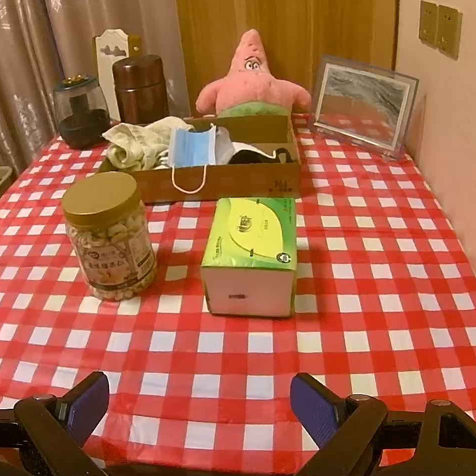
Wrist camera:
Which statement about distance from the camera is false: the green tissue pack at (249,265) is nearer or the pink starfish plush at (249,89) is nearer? The pink starfish plush is nearer.
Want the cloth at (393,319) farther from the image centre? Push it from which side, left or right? Left.
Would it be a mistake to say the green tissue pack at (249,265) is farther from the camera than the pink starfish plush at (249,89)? Yes.
